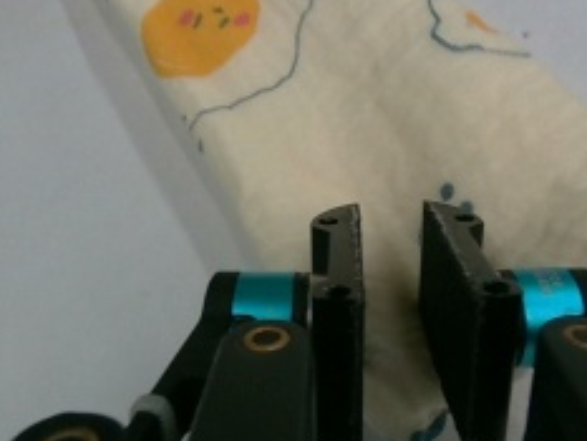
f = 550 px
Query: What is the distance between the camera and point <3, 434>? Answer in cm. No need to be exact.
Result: Roughly 12 cm from the viewpoint.
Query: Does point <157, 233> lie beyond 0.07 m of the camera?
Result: yep
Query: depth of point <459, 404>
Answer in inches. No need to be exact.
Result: About 3 in from the camera.
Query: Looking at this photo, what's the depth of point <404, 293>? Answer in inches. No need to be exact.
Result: About 4 in from the camera.
